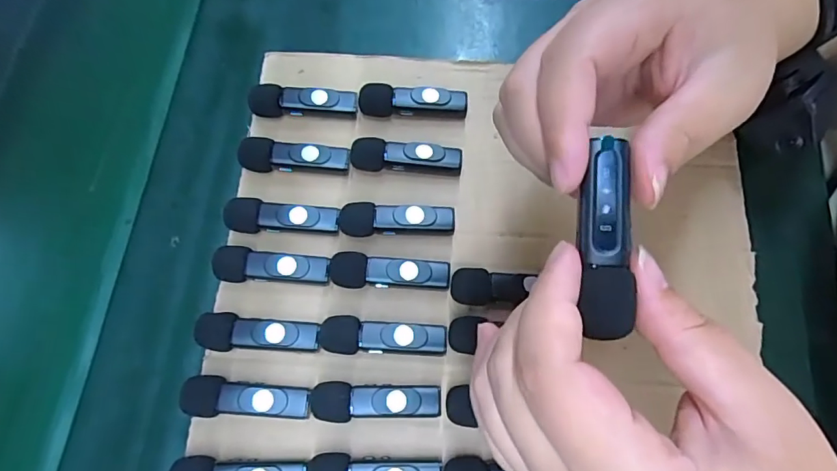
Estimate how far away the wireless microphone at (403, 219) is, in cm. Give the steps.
Opposite edges: (338, 219), (454, 219)
Real size across the line of sight ≈ 6.6 cm
Size in pixels = 454 - 338 = 116 px
Focal length ≈ 480 px
Distance = focal length × real size / size in pixels = 480 × 6.6 / 116 = 27.3 cm
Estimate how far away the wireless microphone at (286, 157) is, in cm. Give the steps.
Opposite edges: (237, 154), (349, 154)
Real size across the line of sight ≈ 6.6 cm
Size in pixels = 349 - 237 = 112 px
Distance = focal length × real size / size in pixels = 480 × 6.6 / 112 = 28.3 cm
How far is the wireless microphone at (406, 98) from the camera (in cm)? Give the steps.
Opposite edges: (358, 100), (467, 100)
Real size across the line of sight ≈ 6.7 cm
Size in pixels = 467 - 358 = 109 px
Distance = focal length × real size / size in pixels = 480 × 6.7 / 109 = 29.5 cm
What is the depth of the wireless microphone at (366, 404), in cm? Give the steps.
Opposite edges: (308, 402), (440, 402)
Real size across the line of sight ≈ 6.7 cm
Size in pixels = 440 - 308 = 132 px
Distance = focal length × real size / size in pixels = 480 × 6.7 / 132 = 24.4 cm
